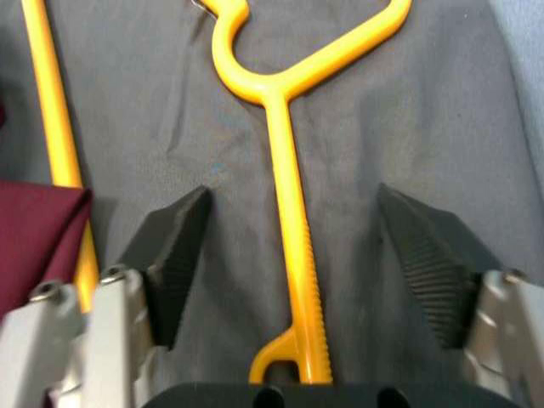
Is the surface at [501, 154] less than 6.4 cm from the camera?
1: No
2: Yes
-> 1
Q: distance between the surface at [477, 204] and the red cloth at [34, 229]?
1: 19.4 cm
2: 36.1 cm
-> 1
From where this photo was taken, how far away is the red cloth at [34, 229]?
1: 7.5 cm
2: 4.6 cm
3: 12.3 cm
-> 3
Which is closer: the surface at [335, 244], the surface at [411, 251]?
1: the surface at [411, 251]
2: the surface at [335, 244]
-> 1
Find the distance between the surface at [97, 239] and the camera.
1: 25.0 cm
2: 7.1 cm
3: 13.3 cm
-> 3
Depth estimate for the surface at [477, 204], please.
1: 11.5 cm
2: 18.1 cm
-> 1
I'd like the distance from the camera to the surface at [274, 286].
1: 11.9 cm
2: 26.1 cm
3: 5.4 cm
4: 2.5 cm
-> 1
Range to the surface at [391, 237]?
1: 11.3 cm
2: 22.8 cm
-> 1
